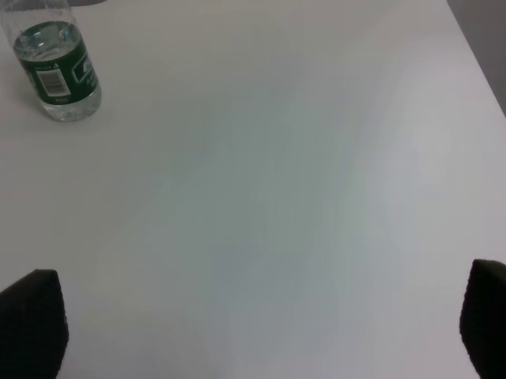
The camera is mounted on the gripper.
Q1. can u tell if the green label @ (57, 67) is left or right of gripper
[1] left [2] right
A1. [1] left

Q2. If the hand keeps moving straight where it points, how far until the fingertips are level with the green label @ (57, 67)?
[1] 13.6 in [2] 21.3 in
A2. [1] 13.6 in

